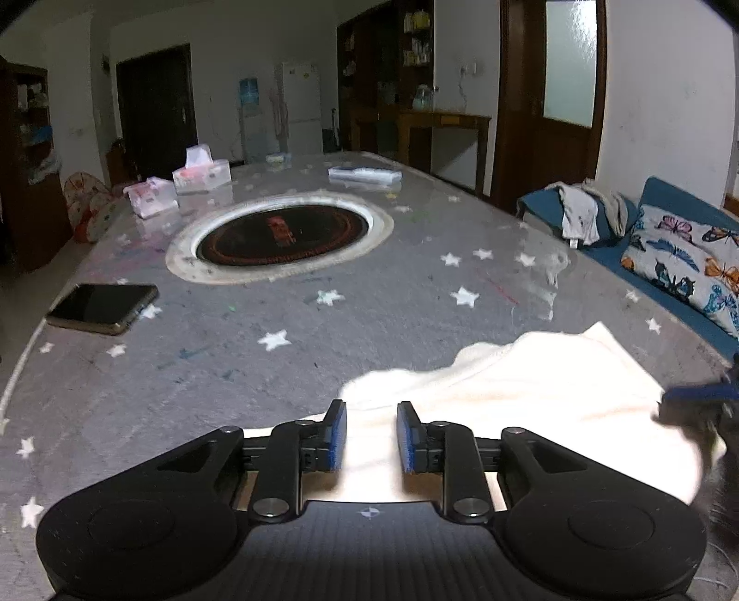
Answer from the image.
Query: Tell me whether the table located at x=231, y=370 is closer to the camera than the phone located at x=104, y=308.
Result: Yes.
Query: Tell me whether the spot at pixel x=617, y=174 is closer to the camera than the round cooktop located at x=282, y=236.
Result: No.
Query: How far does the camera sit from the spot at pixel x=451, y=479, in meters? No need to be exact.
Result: 0.07 meters.
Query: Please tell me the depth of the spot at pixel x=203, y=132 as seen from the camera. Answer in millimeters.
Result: 3674 millimeters.
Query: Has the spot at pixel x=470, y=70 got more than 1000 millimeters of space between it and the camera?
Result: Yes.
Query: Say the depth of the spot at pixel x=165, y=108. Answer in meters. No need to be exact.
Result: 3.21 meters.
